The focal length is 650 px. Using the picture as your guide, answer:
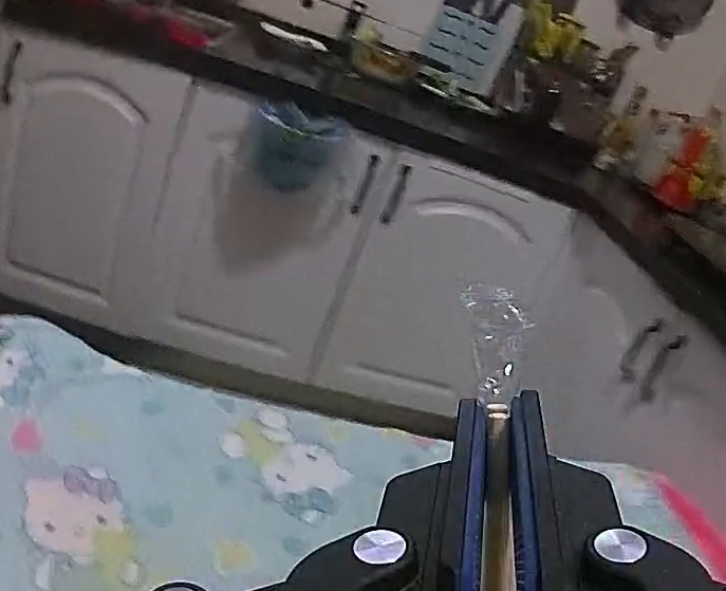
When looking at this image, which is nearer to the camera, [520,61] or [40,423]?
[40,423]

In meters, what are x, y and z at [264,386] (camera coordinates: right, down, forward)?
(-0.225, 0.204, 1.457)

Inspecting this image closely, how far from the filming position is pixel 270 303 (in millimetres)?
1377

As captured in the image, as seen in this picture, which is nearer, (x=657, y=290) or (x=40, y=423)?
(x=40, y=423)

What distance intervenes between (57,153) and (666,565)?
132.4cm

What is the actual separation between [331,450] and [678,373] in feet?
1.972

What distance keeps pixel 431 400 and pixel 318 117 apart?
2.345 ft

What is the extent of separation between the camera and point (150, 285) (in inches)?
52.55

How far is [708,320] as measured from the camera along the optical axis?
839mm

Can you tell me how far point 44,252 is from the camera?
4.177ft

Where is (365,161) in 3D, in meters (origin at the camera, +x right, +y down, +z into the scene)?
(0.001, -0.256, 1.235)

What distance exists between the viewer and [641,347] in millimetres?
992

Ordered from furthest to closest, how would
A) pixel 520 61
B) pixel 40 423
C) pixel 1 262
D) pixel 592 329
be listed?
1. pixel 520 61
2. pixel 1 262
3. pixel 592 329
4. pixel 40 423

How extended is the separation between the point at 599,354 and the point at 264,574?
0.859 metres

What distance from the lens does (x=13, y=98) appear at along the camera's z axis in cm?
111.5

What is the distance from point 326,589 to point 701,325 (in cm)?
95.2

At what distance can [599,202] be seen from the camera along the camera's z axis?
4.118ft

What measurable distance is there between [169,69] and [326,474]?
87.1 centimetres

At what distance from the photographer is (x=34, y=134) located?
3.787 feet

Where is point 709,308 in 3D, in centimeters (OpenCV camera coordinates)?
(49.4, 2.2, 84.3)

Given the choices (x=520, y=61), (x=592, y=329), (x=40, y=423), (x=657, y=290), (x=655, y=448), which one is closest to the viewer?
(x=40, y=423)

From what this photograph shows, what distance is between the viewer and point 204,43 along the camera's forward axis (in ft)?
3.650

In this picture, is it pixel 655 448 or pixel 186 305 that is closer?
pixel 655 448
